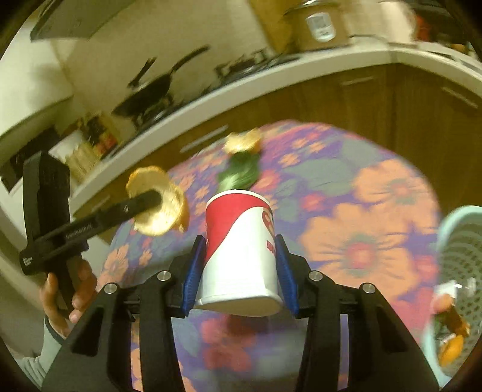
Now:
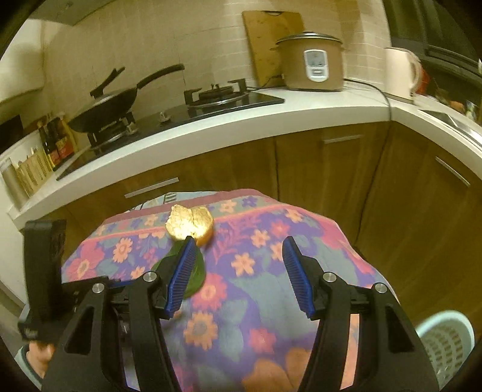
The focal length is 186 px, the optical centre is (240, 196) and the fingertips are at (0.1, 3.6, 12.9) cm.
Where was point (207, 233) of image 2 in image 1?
[257, 146]
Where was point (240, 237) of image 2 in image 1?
[284, 146]
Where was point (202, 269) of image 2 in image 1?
[258, 169]
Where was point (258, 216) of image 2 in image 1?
[296, 132]
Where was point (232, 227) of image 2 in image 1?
[277, 142]
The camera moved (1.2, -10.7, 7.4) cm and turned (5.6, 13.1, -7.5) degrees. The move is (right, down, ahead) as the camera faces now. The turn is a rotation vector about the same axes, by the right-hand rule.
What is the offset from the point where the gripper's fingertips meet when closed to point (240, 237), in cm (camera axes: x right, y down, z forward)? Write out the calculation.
Same point in image 1: (284, 146)
Lens distortion: small
Without the rotation = (284, 146) rotated by (-5.6, -13.1, 7.5) degrees = (245, 169)
Disparity in y = 169 − 237 = -68 px
Pixels from centre = 169 − 196 = -27 px
Depth = (focal length × move down − pixels from centre × move ahead) ÷ disparity = (186 × (-10.7) − (-27) × 7.4) ÷ (-68) = (-1990.2 − (-199.8)) ÷ (-68) = -1790.4 ÷ (-68) = 26.3 cm
Right of the camera ≈ 0.0 cm
Down from the camera ≈ 6.0 cm
Offset = (right, down, depth) − fingertips = (0.0, 6.0, 26.3) − (0.1, 3.6, 12.9) = (-0.1, 2.4, 13.4) cm
Would closing now pinch that exact spot? no
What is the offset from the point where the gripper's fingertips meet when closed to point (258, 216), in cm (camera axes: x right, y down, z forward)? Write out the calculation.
Same point in image 1: (296, 132)
Lens distortion: too large to triangulate
Depth by eye ≈ 27.9 cm
Right of the camera = (x − centre x) × depth ÷ focal length = (258 − 240) × 27.9 ÷ 186 = 2.7 cm
Down from the camera = (y − centre y) × depth ÷ focal length = (216 − 196) × 27.9 ÷ 186 = 3.0 cm
Offset = (right, down, depth) − fingertips = (2.7, 3.0, 27.9) − (0.1, 3.6, 12.9) = (2.6, -0.6, 15.0) cm
Would closing now pinch that exact spot? no
